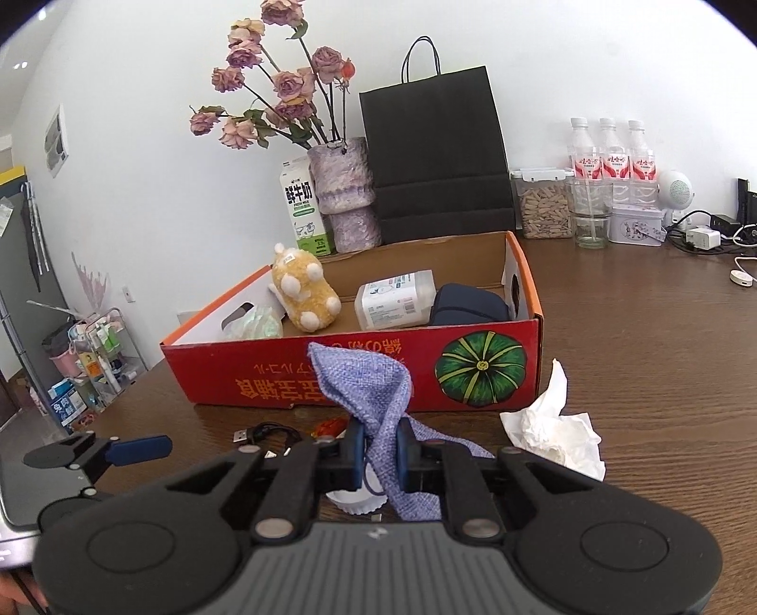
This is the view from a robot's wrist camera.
Estimate how far the yellow plush toy near (311, 304) lies from the red cardboard box near (259, 372) in the physical scene.

13.4 centimeters

Roughly how long would you say the yellow plush toy near (311, 304) is?

10.9 centimeters

which is deeper the yellow plush toy near (311, 304) or the red cardboard box near (259, 372)

The yellow plush toy

